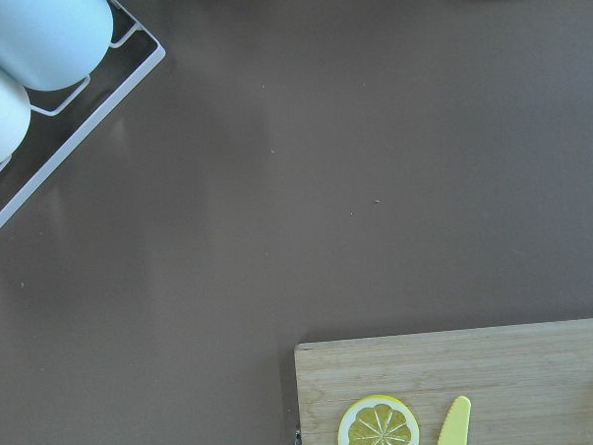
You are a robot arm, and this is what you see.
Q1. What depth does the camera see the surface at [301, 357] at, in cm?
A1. 34

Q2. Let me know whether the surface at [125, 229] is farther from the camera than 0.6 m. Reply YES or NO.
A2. NO

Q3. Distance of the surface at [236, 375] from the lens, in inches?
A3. 14

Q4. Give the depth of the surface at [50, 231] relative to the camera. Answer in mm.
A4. 369

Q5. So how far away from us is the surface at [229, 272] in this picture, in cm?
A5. 36

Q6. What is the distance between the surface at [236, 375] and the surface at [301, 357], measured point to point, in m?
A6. 0.06

